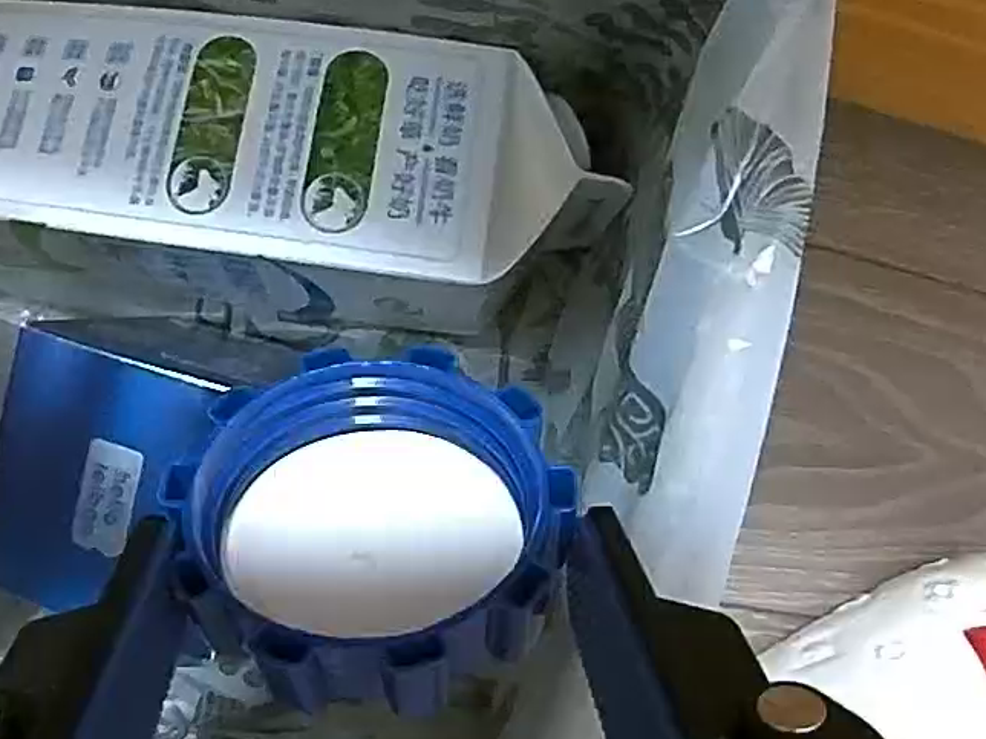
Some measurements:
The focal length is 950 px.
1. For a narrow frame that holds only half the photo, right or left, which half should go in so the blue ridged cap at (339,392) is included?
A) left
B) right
A
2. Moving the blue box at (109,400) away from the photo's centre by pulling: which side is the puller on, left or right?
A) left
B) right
A
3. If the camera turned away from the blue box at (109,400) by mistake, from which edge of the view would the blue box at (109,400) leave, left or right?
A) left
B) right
A
